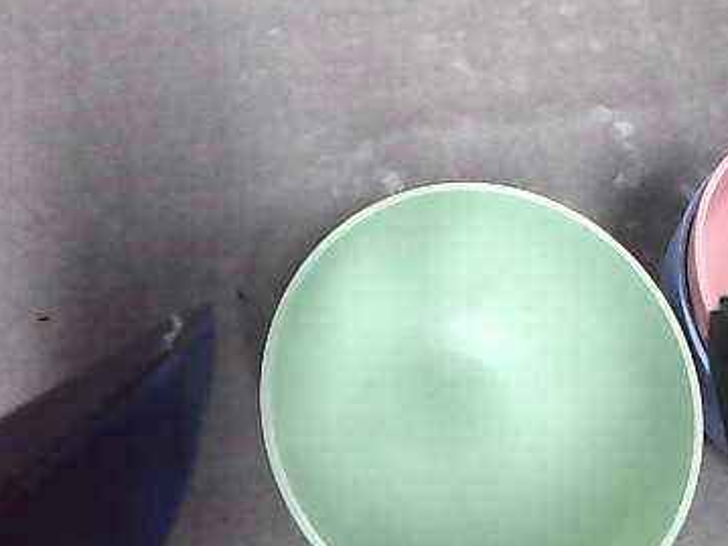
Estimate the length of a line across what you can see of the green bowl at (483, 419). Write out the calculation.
True size ≈ 14.5 cm
Opposite edges: (262, 407), (698, 407)
Apparent size = 698 − 262 = 436 px
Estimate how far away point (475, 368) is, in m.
0.377
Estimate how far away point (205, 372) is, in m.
0.126
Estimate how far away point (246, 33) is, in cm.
44.6
